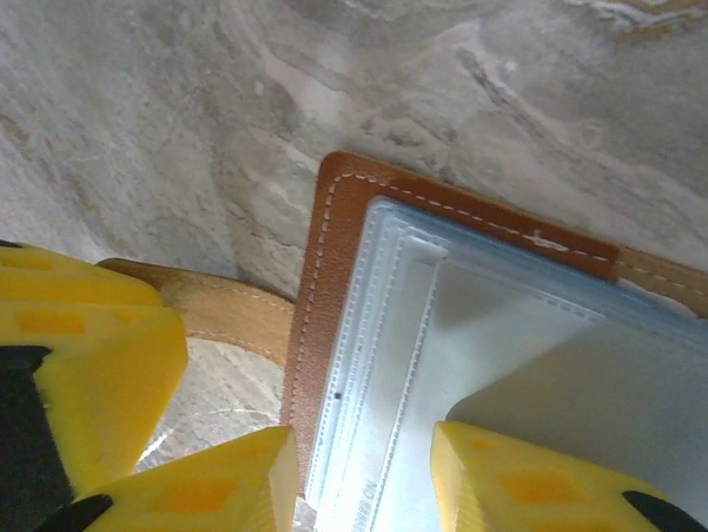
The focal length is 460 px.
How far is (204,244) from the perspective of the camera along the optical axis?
0.417ft

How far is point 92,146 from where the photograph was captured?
13.7 centimetres

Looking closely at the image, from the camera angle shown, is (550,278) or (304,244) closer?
(550,278)

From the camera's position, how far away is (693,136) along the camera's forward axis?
66 millimetres

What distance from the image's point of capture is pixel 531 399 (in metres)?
0.08

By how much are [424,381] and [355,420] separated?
0.079 ft

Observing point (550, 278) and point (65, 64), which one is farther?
point (65, 64)

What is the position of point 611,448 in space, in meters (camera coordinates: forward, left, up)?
(0.080, -0.046, -0.033)

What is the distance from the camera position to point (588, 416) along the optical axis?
0.08 m

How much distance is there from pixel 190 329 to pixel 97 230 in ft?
0.16

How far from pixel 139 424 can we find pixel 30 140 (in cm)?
11.4

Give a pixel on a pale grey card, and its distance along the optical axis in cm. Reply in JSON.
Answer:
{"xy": [608, 389], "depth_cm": 7.8}

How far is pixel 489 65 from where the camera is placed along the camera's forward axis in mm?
77

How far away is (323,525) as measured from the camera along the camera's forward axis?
12.7cm

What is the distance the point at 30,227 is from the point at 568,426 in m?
0.19

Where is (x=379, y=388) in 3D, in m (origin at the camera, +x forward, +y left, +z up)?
(0.101, -0.006, -0.027)

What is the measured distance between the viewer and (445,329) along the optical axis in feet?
0.29

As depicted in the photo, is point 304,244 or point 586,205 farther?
point 304,244
